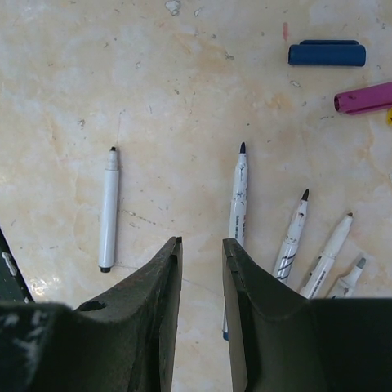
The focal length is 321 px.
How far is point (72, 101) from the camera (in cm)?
20.3
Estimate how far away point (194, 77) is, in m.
0.20
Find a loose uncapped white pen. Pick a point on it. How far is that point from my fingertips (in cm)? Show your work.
Where the fingertips would meet: pixel (203, 242), depth ≈ 14.9 cm
Loose uncapped white pen: pixel (109, 208), depth ≈ 21.5 cm
Ahead = object depth - fingertip depth = 21.5 - 14.9 = 6.6 cm
Right of the fingertips ≈ -6.5 cm
Down from the fingertips ≈ -1.3 cm
Straight-line distance = √(ahead² + right² + down²) = √(6.6² + (-6.5)² + (-1.3)²) = 9.4 cm
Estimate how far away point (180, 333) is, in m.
0.23
